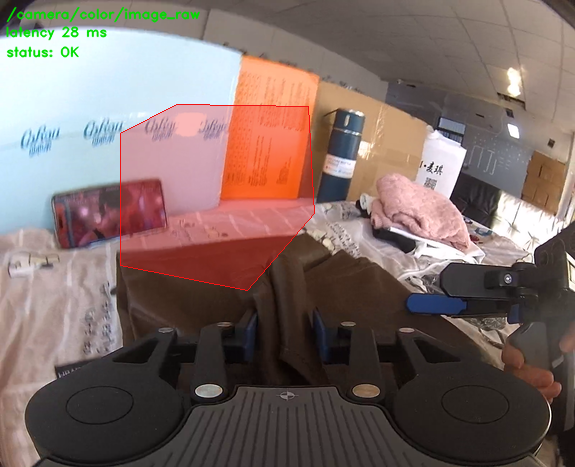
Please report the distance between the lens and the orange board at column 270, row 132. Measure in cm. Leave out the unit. 49.7
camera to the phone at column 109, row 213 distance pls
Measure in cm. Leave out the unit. 28.2
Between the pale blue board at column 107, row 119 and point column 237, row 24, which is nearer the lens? pale blue board at column 107, row 119
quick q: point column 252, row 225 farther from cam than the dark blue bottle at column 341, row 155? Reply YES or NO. NO
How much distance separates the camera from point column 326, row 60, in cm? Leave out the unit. 380.4
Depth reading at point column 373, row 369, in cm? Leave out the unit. 7.0
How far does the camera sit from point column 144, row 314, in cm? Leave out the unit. 13.7
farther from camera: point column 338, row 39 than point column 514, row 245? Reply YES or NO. YES
